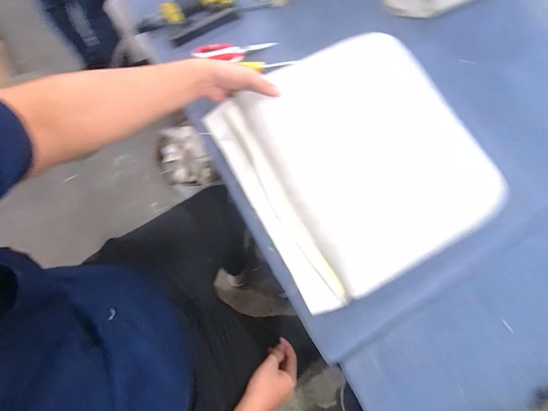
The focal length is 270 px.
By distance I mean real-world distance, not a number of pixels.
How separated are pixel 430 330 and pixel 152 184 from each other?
1386mm

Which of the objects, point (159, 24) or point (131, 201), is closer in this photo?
point (159, 24)

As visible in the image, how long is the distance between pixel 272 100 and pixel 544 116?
63.1 centimetres

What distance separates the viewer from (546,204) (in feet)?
1.90

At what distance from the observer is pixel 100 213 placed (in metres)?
1.38

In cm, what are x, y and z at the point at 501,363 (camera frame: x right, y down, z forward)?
(40.3, 27.9, 47.3)

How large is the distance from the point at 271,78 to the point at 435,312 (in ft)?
1.77

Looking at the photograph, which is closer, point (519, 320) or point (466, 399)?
point (466, 399)

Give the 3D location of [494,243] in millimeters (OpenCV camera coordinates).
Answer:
(443, 77, 537)

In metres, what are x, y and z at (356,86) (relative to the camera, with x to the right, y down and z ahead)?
(0.160, -0.229, 0.517)

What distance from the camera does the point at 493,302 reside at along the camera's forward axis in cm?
51.2

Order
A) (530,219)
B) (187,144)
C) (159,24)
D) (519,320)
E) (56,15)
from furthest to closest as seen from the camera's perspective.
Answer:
(56,15)
(187,144)
(159,24)
(530,219)
(519,320)

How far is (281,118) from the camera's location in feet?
1.63

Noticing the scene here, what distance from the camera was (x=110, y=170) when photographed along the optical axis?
55.11 inches

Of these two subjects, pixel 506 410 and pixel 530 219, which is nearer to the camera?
pixel 506 410

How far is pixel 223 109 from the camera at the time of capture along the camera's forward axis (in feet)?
1.80

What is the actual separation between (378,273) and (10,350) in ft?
1.51

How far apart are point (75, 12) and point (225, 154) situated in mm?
1256

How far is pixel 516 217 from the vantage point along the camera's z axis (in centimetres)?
56.5

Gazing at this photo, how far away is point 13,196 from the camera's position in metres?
1.25

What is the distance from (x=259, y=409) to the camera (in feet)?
1.55

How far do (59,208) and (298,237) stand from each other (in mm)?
1373

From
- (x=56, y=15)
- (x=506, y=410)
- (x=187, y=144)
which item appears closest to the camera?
(x=506, y=410)
